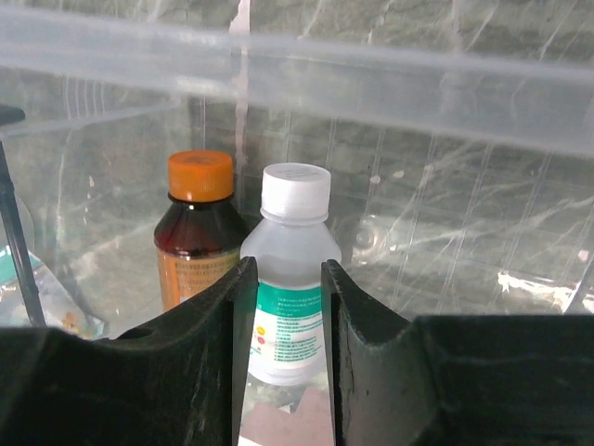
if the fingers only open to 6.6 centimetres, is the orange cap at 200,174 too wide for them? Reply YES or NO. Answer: NO
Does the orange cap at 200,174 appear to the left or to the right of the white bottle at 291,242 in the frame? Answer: left
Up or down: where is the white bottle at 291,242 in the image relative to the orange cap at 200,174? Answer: down
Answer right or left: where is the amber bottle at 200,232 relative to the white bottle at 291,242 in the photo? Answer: left
